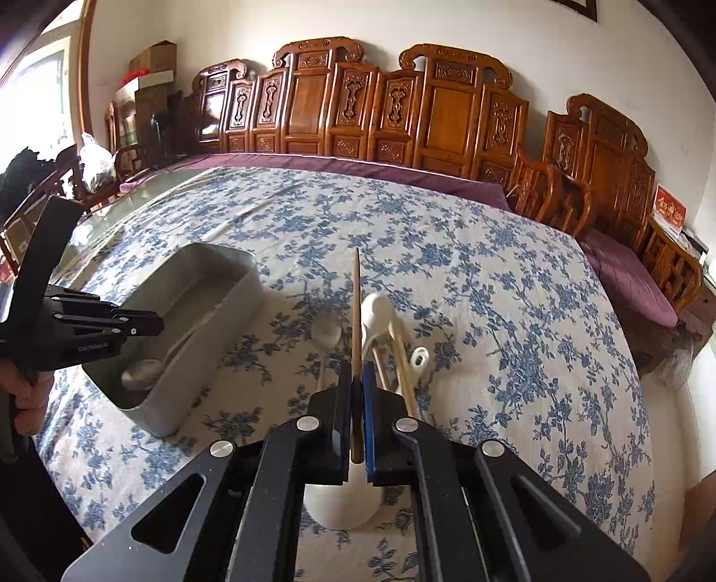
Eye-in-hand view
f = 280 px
1. What is the depth value of the spot at 240,194?
The z-distance from the camera to the spot at 240,194 is 0.544m.
2. Which is the more distant of the spot at 135,427 and the spot at 328,530?
Between the spot at 328,530 and the spot at 135,427, the one that lies farther from the camera is the spot at 135,427.
3. Given the spot at 355,178 and the spot at 320,480, return the one closer to the camera.
Measured from the camera, the closer of the spot at 355,178 and the spot at 320,480 is the spot at 320,480.
4. Tell me: the spot at 177,141 or the spot at 572,220, which is nearer the camera?
Between the spot at 177,141 and the spot at 572,220, the one more in the foreground is the spot at 572,220.
5. need distance the spot at 177,141 to the spot at 320,480
As the crow flies, the spot at 177,141 to the spot at 320,480 is 2.156m.
6. Any idea how far the spot at 135,427 is from the spot at 240,194?
The segment joining the spot at 135,427 and the spot at 240,194 has a length of 0.516m.
7. How far do you reckon the spot at 355,178 is from the spot at 328,530?
As the crow flies, the spot at 355,178 to the spot at 328,530 is 0.668m.
